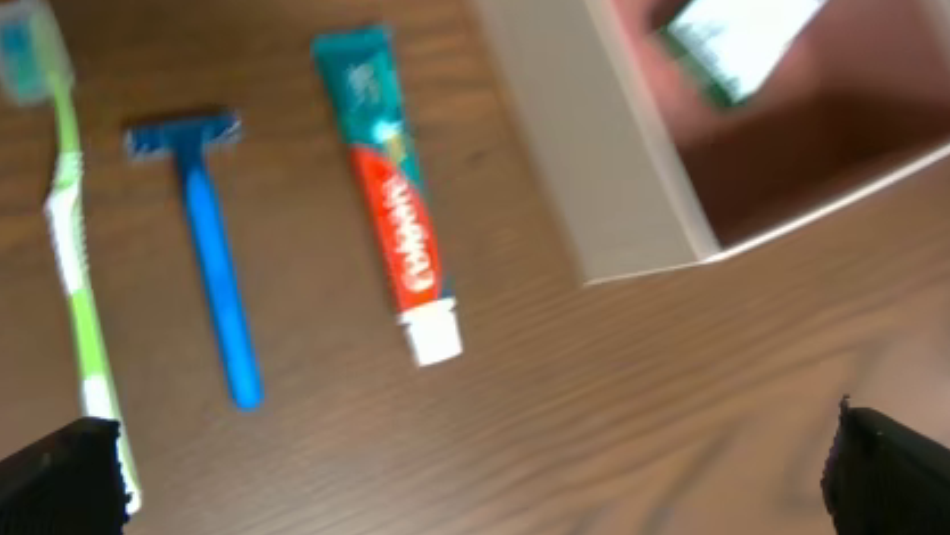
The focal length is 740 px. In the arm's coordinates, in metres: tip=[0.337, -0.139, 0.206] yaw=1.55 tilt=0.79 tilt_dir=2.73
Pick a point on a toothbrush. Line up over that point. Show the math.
Toothbrush: at (23, 33)
Spot straight below the gripper: (260, 408)
Gap right in the image ≈ -0.098 m
Gap up in the image ≈ 0.134 m
Image right, in the arm's axes = (cos(yaw), sin(yaw)) = (cos(1.55), sin(1.55)) = (0.021, 1.000)
Image up, in the arm's axes = (-sin(yaw), cos(yaw)) = (-1.000, 0.021)
Move = gap right × image right + gap up × image up = -0.098 × (0.021, 1.000) + 0.134 × (-1.000, 0.021) = (-0.136, -0.095) m
Target = tip + move = (0.337, -0.139) + (-0.136, -0.095) = (0.201, -0.234) m
Length of the move = √((-0.136)² + (-0.095)²) = 0.166 m
Lined up before the move (within 0.02 m)? 0.166 ≥ 0.02, so no
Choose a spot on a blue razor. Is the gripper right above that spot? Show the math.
Blue razor: at (185, 135)
Spot straight below the gripper: (260, 408)
Gap right in the image ≈ -0.037 m
Gap up in the image ≈ 0.102 m
Image right, in the arm's axes = (cos(yaw), sin(yaw)) = (cos(1.55), sin(1.55)) = (0.021, 1.000)
Image up, in the arm's axes = (-sin(yaw), cos(yaw)) = (-1.000, 0.021)
Move = gap right × image right + gap up × image up = -0.037 × (0.021, 1.000) + 0.102 × (-1.000, 0.021) = (-0.103, -0.035) m
Target = tip + move = (0.337, -0.139) + (-0.103, -0.035) = (0.234, -0.174) m
Length of the move = √((-0.103)² + (-0.035)²) = 0.109 m
Lined up (within 0.02 m)? 0.109 ≥ 0.02, so no
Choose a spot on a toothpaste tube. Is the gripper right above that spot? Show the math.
Toothpaste tube: at (351, 53)
Spot straight below the gripper: (260, 408)
Gap right in the image ≈ 0.025 m
Gap up in the image ≈ 0.147 m
Image right, in the arm's axes = (cos(yaw), sin(yaw)) = (cos(1.55), sin(1.55)) = (0.021, 1.000)
Image up, in the arm's axes = (-sin(yaw), cos(yaw)) = (-1.000, 0.021)
Move = gap right × image right + gap up × image up = 0.025 × (0.021, 1.000) + 0.147 × (-1.000, 0.021) = (-0.146, 0.028) m
Target = tip + move = (0.337, -0.139) + (-0.146, 0.028) = (0.191, -0.111) m
Length of the move = √((-0.146)² + 0.028²) = 0.149 m
Lined up (within 0.02 m)? 0.149 ≥ 0.02, so no
